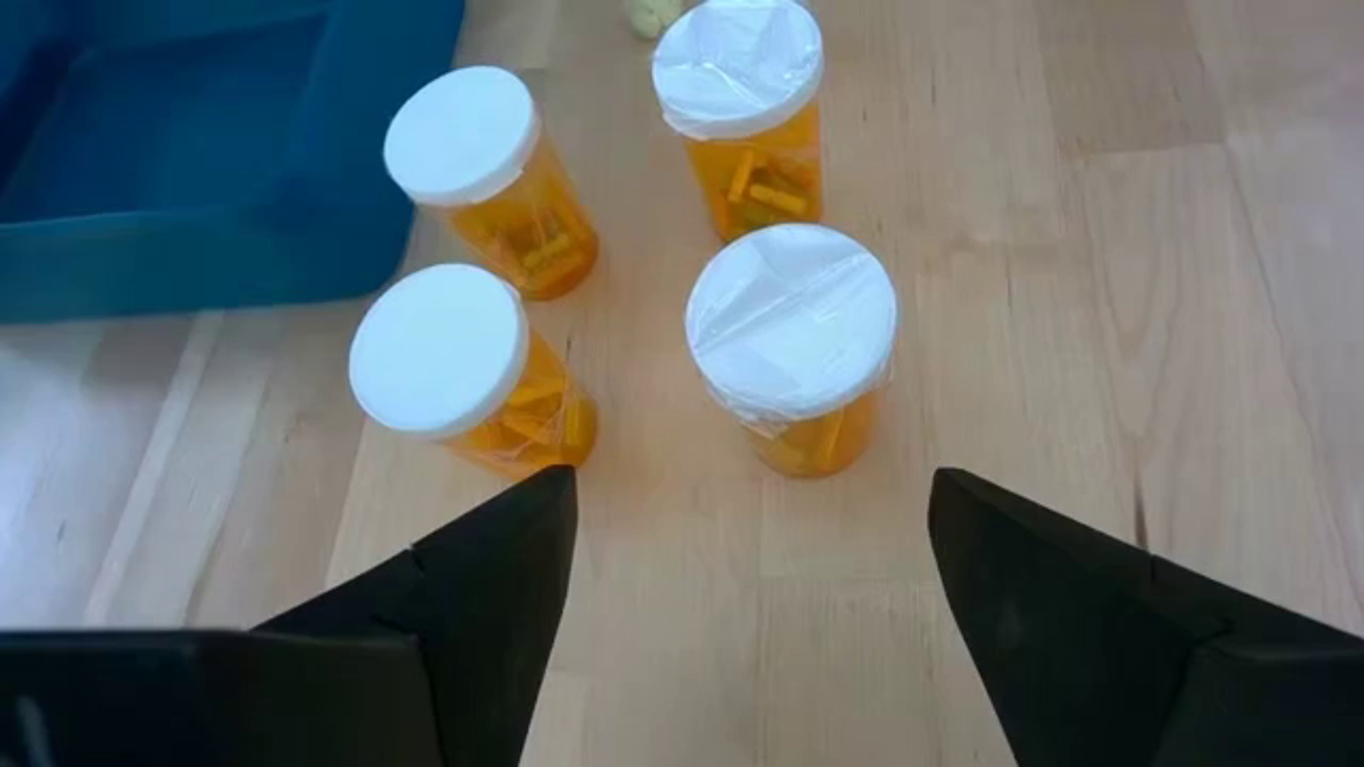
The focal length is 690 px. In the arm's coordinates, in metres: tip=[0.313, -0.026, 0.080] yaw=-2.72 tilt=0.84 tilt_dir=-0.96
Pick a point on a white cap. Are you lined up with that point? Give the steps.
White cap: pixel (442, 337)
Where the gripper would land, going straight down: (792, 607)
Offset right in the picture ≈ -0.076 m
Offset up in the picture ≈ 0.055 m
Picture right, in the arm's axes = (cos(yaw), sin(yaw)) = (cos(-2.72), sin(-2.72)) = (-0.912, -0.409)
Picture up, in the arm's axes = (-sin(yaw), cos(yaw)) = (0.409, -0.912)
Move = offset right * picture right + offset up * picture up = -0.076 * (-0.912, -0.409) + 0.055 * (0.409, -0.912) = (0.092, -0.019) m
Goal = tip + move = (0.313, -0.026) + (0.092, -0.019) = (0.405, -0.045) m
Length of the move = sqrt(0.092^2 + (-0.019)^2) = 0.094 m
Lined up (within 0.02 m)? 0.094 >= 0.02, so no
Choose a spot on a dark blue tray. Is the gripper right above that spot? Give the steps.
Dark blue tray: pixel (120, 77)
Where the gripper would land, going straight down: (792, 607)
Offset right in the picture ≈ -0.334 m
Offset up in the picture ≈ 0.278 m
Picture right, in the arm's axes = (cos(yaw), sin(yaw)) = (cos(-2.72), sin(-2.72)) = (-0.912, -0.409)
Picture up, in the arm's axes = (-sin(yaw), cos(yaw)) = (0.409, -0.912)
Move = offset right * picture right + offset up * picture up = -0.334 * (-0.912, -0.409) + 0.278 * (0.409, -0.912) = (0.418, -0.117) m
Goal = tip + move = (0.313, -0.026) + (0.418, -0.117) = (0.731, -0.143) m
Length of the move = sqrt(0.418^2 + (-0.117)^2) = 0.434 m
Lined up (within 0.02 m)? 0.434 >= 0.02, so no
